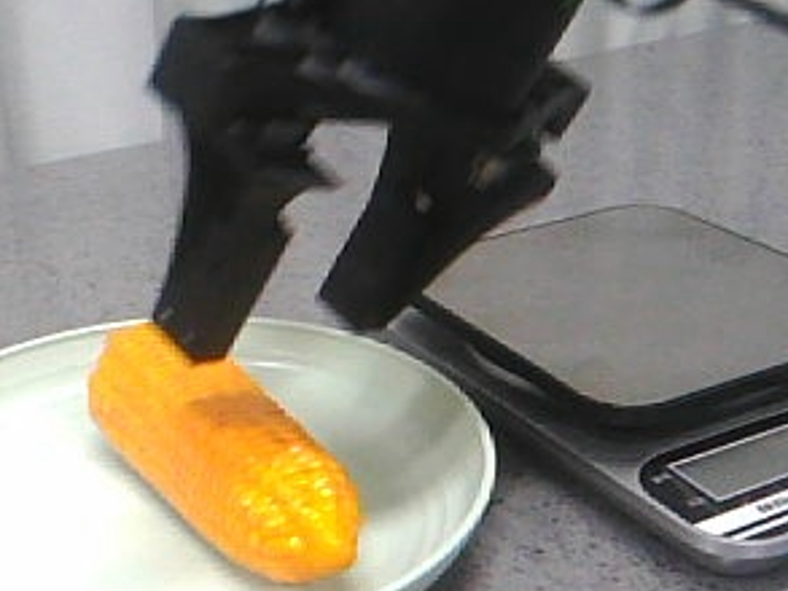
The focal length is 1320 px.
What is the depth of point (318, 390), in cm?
45.7
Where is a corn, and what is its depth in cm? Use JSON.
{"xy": [235, 466], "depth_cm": 36.5}
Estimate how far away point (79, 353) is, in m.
0.475
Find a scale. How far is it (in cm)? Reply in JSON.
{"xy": [743, 398], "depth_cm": 41.1}
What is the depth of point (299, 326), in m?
0.470
